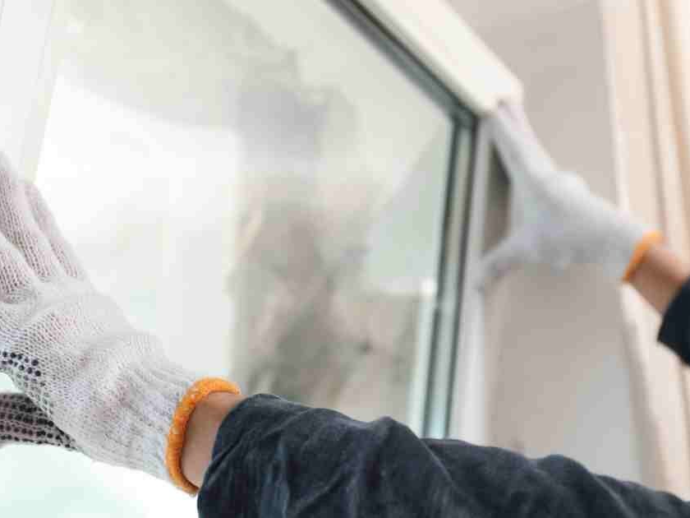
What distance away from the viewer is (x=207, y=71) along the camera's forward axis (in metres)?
0.75

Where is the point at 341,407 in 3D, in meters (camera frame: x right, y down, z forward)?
(0.00, 0.17, 0.91)

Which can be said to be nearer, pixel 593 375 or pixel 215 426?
pixel 215 426

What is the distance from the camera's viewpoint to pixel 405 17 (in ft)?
3.15

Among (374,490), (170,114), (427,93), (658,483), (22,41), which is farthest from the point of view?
(427,93)

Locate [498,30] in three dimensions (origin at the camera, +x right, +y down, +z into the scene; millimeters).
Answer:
(247, -370, 1286)

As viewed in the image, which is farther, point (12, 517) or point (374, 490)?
point (12, 517)

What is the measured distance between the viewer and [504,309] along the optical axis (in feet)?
3.74

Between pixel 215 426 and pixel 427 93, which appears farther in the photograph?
pixel 427 93

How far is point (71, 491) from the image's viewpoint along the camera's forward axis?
60 centimetres

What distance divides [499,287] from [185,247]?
1.87ft

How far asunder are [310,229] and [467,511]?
0.49m

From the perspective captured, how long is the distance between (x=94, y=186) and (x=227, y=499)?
0.30m

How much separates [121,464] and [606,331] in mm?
758

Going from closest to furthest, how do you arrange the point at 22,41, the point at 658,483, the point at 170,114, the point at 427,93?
the point at 22,41, the point at 170,114, the point at 658,483, the point at 427,93

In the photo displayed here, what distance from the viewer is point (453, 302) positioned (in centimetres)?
115

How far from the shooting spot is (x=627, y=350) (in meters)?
1.00

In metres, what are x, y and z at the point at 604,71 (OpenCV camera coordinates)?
(0.37, -0.27, 1.14)

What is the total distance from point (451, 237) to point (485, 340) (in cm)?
16

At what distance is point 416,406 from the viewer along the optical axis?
107 cm

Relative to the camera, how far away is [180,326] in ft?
2.30

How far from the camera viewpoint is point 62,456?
0.59m

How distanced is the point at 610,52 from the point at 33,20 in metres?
0.86
